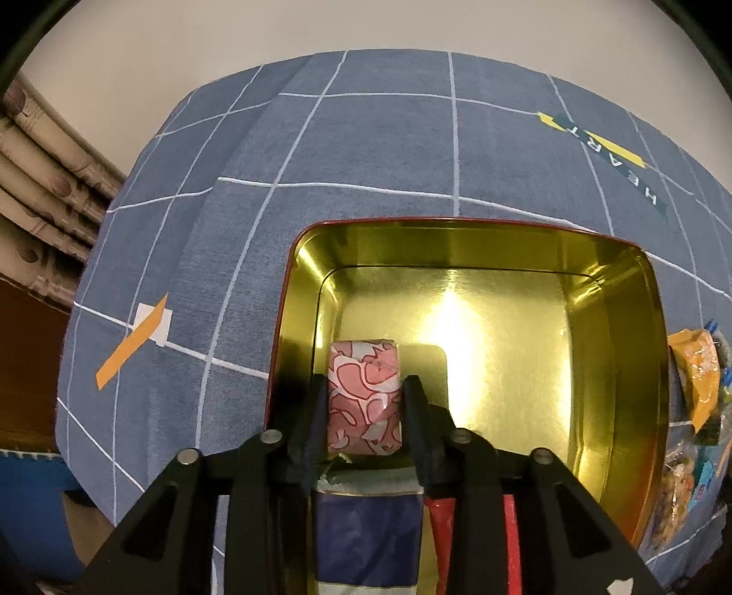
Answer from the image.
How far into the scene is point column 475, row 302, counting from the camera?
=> 14.1 centimeters
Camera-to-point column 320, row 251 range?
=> 12.3 centimeters
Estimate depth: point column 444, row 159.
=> 17.2 centimeters
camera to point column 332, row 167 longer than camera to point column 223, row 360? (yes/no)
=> yes
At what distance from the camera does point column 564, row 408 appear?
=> 11.8 centimeters
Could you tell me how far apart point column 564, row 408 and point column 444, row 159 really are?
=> 17.6 centimeters
